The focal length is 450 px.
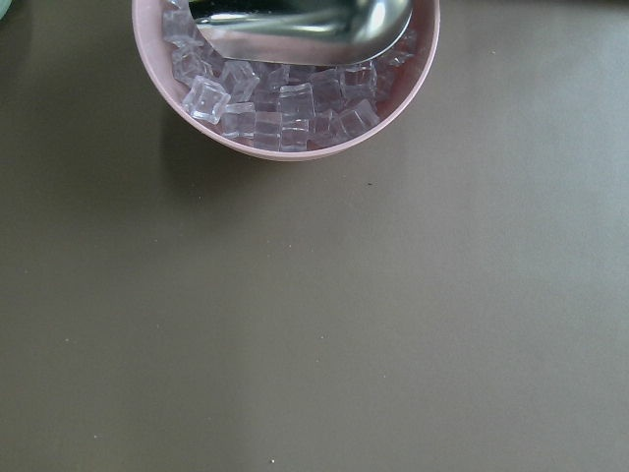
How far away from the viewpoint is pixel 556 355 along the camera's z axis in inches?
14.72

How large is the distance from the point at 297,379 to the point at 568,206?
270mm

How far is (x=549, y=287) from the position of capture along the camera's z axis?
0.38 m

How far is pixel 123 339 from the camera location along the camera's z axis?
0.36m

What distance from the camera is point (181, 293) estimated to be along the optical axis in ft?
1.19

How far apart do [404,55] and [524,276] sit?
0.20 meters

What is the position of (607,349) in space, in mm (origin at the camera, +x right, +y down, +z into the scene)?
(243, 96, 377)

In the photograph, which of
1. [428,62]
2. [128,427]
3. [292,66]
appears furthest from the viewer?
[128,427]

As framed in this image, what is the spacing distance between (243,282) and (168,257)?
0.208 feet

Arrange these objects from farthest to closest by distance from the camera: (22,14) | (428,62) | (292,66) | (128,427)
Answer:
(22,14), (128,427), (292,66), (428,62)

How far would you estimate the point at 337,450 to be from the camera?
1.170 feet

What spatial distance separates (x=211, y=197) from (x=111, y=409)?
0.598 feet

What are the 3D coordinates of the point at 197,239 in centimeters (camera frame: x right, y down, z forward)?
(-9.6, 0.4, 36.8)

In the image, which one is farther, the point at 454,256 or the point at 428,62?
the point at 454,256

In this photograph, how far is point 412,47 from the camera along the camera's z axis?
324mm

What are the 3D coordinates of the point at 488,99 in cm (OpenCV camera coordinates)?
(15.0, -11.7, 39.4)

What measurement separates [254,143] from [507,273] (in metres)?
0.23

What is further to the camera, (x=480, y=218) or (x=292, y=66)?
(x=480, y=218)

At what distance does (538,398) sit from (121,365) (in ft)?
1.10

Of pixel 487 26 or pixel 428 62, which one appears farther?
pixel 487 26

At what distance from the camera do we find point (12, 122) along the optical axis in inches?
14.54

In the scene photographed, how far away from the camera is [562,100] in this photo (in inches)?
15.66

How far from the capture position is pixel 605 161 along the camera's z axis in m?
0.39
